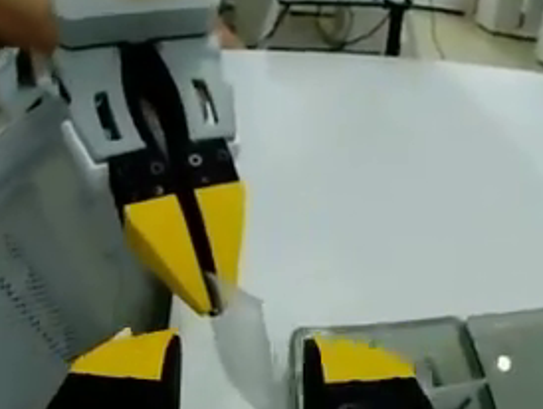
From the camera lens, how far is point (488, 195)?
435 mm

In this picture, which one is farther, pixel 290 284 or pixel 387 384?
pixel 290 284

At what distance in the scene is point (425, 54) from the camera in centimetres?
300.5

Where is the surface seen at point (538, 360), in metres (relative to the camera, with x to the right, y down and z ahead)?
(0.191, 0.117, 0.242)

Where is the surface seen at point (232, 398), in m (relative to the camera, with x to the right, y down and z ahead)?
(-0.023, 0.128, 0.254)

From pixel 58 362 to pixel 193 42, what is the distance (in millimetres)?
213

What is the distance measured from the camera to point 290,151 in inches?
19.09

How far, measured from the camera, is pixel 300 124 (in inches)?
21.25

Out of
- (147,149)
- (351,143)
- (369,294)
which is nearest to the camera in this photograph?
(147,149)

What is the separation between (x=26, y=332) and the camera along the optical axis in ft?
0.714

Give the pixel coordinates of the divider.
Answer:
(246,364)

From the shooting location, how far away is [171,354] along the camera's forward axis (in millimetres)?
100

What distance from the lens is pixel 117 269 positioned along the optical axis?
0.987 ft

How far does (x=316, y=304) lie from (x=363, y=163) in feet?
0.690

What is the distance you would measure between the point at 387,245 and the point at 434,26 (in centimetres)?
411.6

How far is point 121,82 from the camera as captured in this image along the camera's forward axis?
0.566 ft

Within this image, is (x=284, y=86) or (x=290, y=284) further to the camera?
(x=284, y=86)

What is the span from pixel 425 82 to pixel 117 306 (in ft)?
2.039
